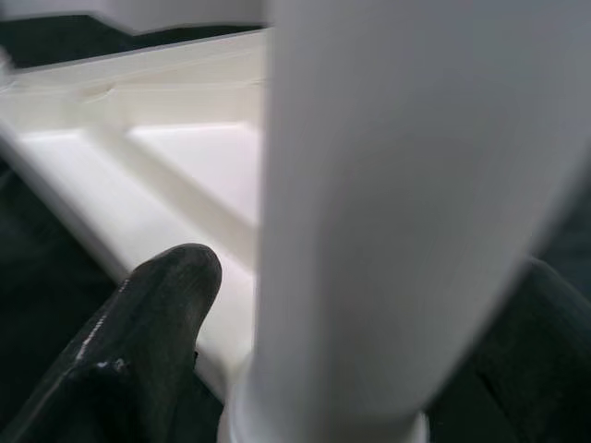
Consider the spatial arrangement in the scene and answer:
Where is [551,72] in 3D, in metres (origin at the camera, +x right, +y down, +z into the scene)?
(0.034, -0.019, 0.050)

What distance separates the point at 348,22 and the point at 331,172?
0.02 m

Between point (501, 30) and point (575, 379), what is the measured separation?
0.06 meters

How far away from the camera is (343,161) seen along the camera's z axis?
6.0 cm

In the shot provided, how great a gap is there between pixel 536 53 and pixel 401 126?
0.02m

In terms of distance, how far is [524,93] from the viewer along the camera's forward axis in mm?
51

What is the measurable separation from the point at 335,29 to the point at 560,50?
3.3cm

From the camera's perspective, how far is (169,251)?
84 millimetres

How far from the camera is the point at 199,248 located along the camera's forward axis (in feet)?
0.29

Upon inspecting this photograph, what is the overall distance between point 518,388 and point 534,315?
1.5 centimetres

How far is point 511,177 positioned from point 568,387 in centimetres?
3.6

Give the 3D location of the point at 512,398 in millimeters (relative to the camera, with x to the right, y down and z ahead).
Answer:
(42, 36, 73)

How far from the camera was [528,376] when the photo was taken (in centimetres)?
6.9

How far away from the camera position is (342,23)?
61mm

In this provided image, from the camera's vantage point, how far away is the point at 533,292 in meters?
0.07

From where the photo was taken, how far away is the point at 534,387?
0.07 metres

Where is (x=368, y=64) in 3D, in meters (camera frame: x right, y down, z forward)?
(0.011, -0.022, 0.055)

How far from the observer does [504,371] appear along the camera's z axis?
0.07 m
